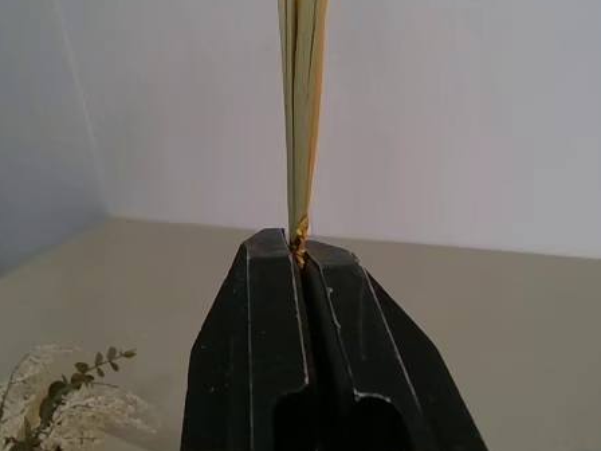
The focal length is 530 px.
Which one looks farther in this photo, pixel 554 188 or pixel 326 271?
pixel 554 188

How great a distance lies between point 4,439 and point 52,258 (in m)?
0.552

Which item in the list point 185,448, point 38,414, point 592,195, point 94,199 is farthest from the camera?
point 94,199

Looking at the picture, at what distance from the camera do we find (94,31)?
79.3 centimetres

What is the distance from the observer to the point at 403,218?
683 mm

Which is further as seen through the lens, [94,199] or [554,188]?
[94,199]

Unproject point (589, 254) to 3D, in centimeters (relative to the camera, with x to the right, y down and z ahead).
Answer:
(31.4, 3.1, 60.9)

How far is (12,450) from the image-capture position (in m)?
0.311

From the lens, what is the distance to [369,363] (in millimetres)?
65

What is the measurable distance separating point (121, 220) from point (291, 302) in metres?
0.913

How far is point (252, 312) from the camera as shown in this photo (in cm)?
7.0

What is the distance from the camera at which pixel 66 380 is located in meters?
0.387

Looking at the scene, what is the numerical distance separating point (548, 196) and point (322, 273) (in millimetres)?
590

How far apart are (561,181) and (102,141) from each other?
0.686 meters

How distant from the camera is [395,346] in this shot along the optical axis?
6.8cm

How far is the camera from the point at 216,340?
6.7cm

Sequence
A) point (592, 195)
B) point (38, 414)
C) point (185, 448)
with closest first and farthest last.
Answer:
point (185, 448)
point (38, 414)
point (592, 195)

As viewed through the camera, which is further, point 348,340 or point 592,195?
point 592,195

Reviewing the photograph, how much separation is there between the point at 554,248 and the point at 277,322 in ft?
2.047

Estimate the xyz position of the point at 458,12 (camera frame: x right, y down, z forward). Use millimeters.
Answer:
(166, -225, 564)

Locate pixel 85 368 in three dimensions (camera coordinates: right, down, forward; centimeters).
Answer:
(-16.7, 11.1, 40.0)

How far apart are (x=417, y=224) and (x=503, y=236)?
0.324 feet

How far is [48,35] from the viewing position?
0.833 meters
